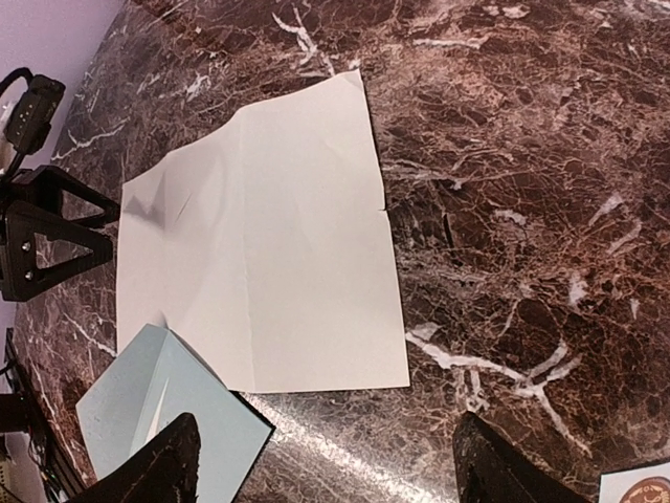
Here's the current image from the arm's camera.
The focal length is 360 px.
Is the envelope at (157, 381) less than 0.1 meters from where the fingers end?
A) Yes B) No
B) No
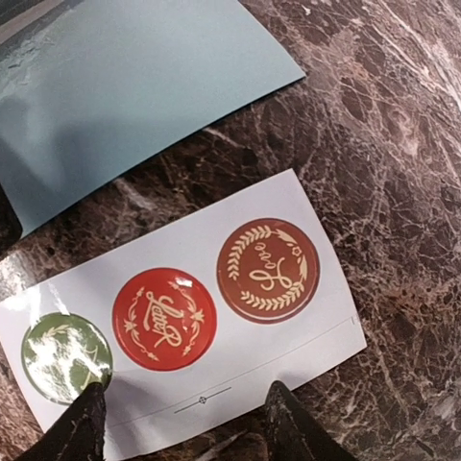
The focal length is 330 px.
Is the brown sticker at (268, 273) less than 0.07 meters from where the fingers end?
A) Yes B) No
A) Yes
